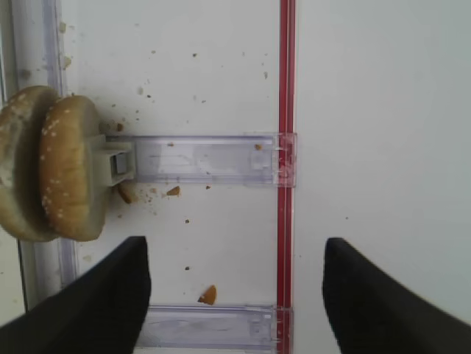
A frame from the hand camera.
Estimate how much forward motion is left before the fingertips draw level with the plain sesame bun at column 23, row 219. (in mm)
62
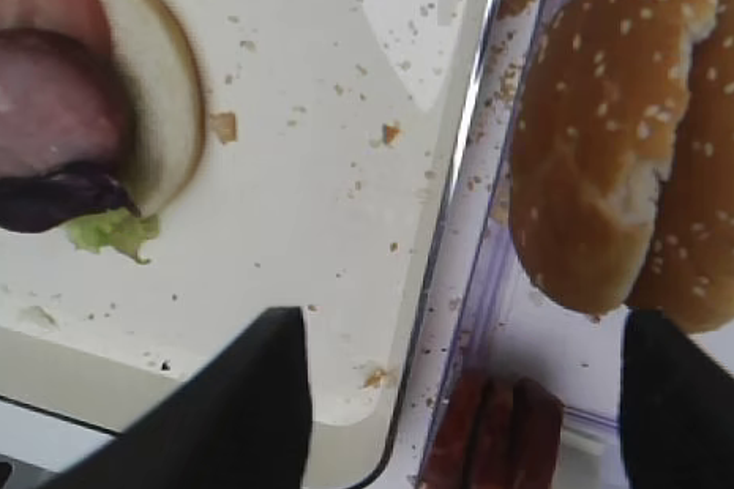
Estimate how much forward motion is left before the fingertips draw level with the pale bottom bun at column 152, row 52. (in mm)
133
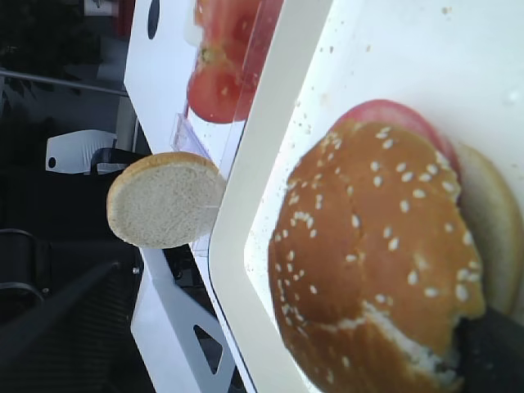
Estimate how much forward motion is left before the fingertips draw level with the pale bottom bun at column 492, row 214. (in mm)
12
